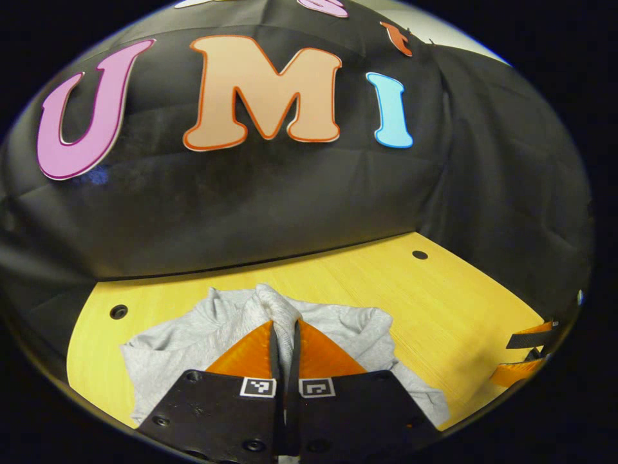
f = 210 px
**Question:** As seen in the photo, which lies farther from the camera: the point at (219, 104) or the point at (362, 158)? Tell me briefly.
**Answer:** It's the point at (362, 158).

**Question:** What distance is the sweatshirt at (179, 348) from the camera at in m? Tell me briefly.
**Answer:** Its depth is about 0.241 metres.

**Question:** Could you tell me how far apart the sweatshirt at (179, 348) and the point at (421, 364) really are in m? Tell me briefly.
**Answer:** It comes to 0.414 metres.

**Question:** From the camera, how far is the point at (283, 222) in m? Tell me briefly.
**Answer:** It's 0.470 metres away.

